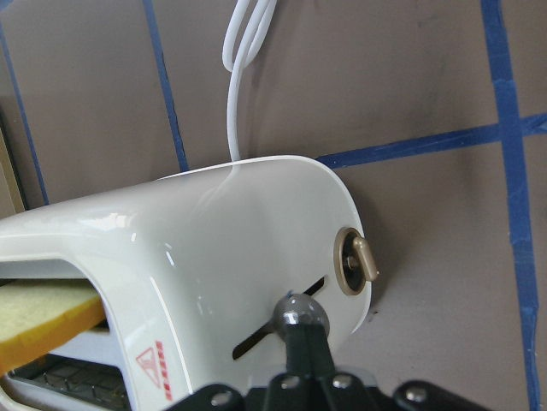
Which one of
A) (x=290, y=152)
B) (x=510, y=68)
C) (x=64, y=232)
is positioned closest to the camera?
(x=64, y=232)

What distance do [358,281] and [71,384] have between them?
175 mm

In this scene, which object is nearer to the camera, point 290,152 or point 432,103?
point 432,103

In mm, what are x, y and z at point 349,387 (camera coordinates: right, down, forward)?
(21, 50, 110)

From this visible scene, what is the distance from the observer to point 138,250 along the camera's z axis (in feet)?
0.496

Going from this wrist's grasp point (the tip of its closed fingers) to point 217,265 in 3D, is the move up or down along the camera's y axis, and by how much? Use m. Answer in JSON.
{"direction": "up", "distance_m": 0.034}

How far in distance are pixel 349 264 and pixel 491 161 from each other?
0.318 feet

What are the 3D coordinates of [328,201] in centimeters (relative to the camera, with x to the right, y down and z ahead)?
(3.1, -0.2, 23.5)

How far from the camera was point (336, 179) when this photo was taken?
254 millimetres

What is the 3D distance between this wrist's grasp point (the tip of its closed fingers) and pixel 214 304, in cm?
4.2

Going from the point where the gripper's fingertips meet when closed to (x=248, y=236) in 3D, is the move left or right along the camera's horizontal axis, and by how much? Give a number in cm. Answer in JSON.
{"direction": "left", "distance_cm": 2.3}

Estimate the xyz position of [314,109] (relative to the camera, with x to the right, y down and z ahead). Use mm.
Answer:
(27, -65, 270)

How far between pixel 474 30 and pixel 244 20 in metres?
0.145

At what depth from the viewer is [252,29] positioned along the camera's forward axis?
0.265 metres

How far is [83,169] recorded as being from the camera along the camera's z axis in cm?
42.8

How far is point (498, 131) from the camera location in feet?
0.707

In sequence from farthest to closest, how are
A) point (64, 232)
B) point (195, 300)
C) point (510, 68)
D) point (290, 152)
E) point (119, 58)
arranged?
point (119, 58), point (290, 152), point (510, 68), point (64, 232), point (195, 300)

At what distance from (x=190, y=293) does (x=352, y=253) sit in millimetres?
111

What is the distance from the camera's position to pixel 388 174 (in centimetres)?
25.3

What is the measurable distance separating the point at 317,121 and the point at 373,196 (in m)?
0.064

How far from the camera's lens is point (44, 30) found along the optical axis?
0.412 m

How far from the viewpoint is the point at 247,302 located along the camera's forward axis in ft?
0.517

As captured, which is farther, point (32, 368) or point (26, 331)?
point (32, 368)

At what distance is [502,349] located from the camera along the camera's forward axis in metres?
0.239

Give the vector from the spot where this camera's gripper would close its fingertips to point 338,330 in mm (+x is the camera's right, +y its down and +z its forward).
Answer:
(23, 11, 60)

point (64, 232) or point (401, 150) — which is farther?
point (401, 150)
